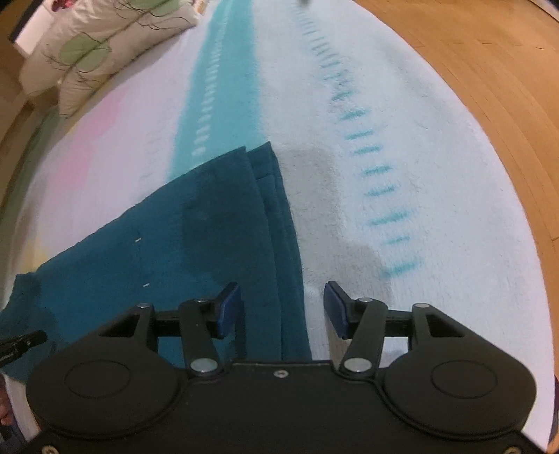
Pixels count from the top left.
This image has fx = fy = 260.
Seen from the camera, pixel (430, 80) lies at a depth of 179 millimeters.
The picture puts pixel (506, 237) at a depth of 124 millimeters.
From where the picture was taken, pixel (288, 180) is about 196 millimeters away.
